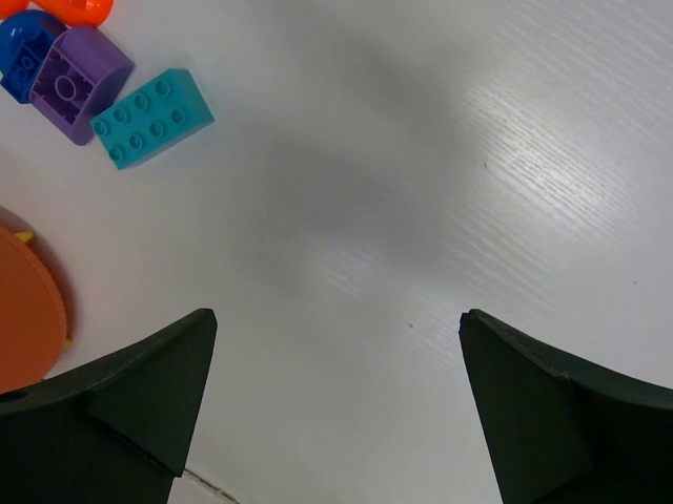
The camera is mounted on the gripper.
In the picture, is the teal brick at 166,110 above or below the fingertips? Above.
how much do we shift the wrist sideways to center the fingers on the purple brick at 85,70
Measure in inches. Left by 5.4 in.
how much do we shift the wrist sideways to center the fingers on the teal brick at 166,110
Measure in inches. Left by 3.7 in.
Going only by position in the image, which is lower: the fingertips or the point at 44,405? The point at 44,405.
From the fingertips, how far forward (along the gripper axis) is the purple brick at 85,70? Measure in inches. 5.7 in.
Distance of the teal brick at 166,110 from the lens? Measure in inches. 8.9 in.
